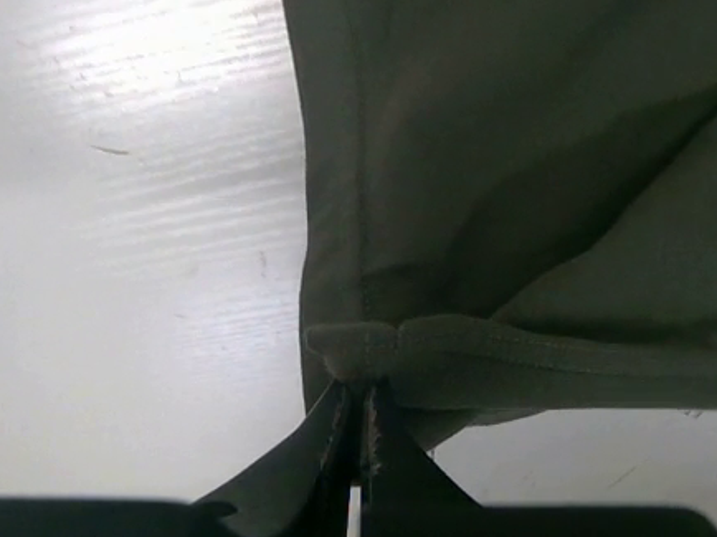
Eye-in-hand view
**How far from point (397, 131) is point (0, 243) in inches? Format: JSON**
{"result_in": 6.3}

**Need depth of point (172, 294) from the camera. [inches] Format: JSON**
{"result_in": 10.4}

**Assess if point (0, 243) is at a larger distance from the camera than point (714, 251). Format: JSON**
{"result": true}

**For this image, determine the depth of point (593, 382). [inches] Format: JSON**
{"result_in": 8.4}

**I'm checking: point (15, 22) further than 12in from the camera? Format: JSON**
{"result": false}

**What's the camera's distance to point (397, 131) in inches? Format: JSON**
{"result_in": 8.6}

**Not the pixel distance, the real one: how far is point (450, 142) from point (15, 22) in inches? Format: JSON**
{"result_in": 6.0}

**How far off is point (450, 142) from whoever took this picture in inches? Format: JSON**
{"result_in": 8.6}

